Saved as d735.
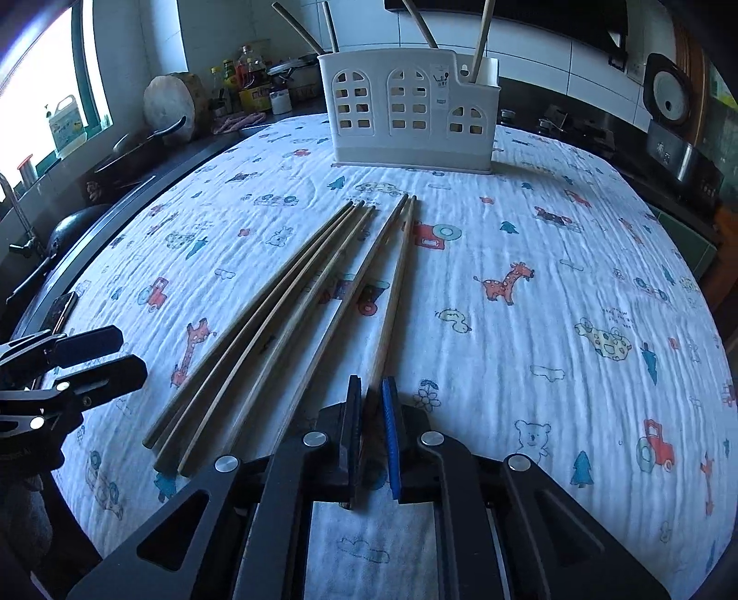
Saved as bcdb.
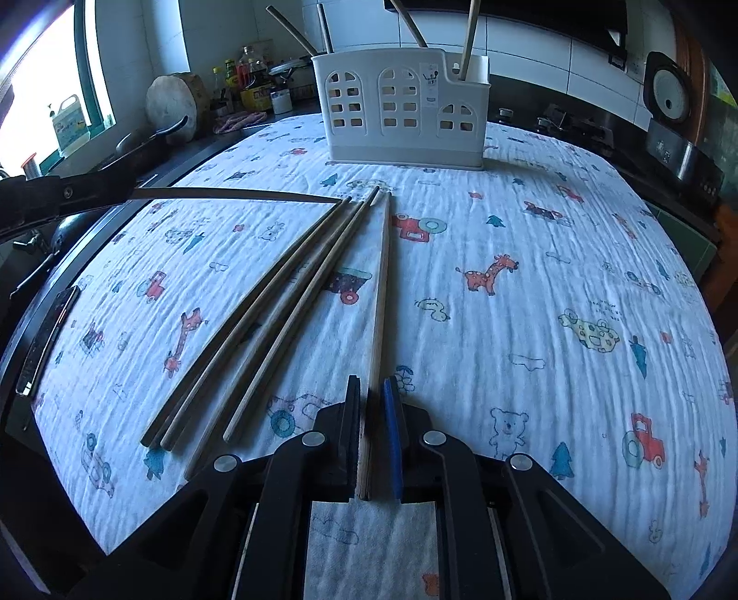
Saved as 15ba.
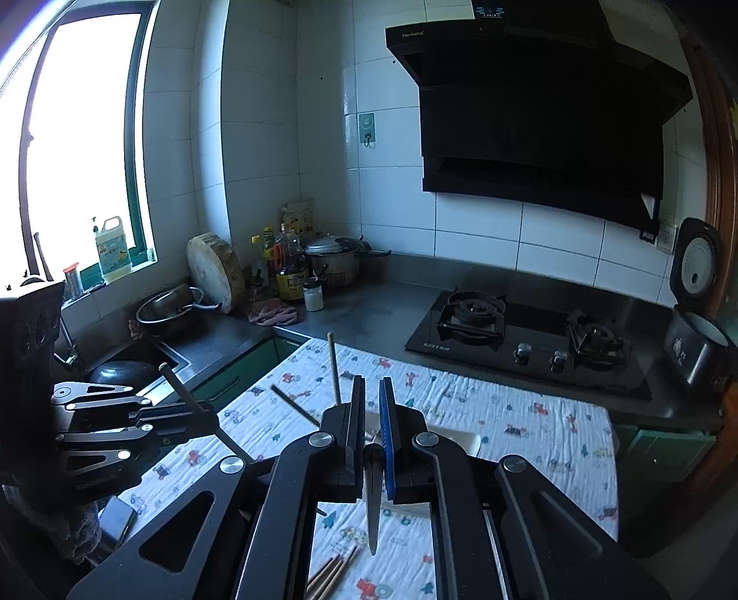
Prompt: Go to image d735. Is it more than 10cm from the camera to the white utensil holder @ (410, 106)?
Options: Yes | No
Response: Yes

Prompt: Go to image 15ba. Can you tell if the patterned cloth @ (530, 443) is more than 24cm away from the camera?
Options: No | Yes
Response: Yes

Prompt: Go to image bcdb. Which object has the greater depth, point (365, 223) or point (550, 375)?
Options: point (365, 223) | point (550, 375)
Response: point (365, 223)

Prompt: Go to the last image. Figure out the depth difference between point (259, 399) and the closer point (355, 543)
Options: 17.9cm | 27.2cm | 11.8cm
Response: 27.2cm

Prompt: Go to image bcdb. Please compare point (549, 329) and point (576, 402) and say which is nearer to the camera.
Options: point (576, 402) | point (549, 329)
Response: point (576, 402)

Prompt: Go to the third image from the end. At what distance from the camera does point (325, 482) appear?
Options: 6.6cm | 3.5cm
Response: 6.6cm

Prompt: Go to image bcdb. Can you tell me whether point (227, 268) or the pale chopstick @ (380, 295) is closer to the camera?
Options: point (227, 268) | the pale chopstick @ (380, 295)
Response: the pale chopstick @ (380, 295)

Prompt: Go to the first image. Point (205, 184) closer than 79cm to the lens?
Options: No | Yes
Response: Yes

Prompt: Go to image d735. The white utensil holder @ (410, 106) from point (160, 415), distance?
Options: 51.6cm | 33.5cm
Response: 33.5cm

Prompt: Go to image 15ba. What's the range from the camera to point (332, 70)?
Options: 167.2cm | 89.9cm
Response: 89.9cm

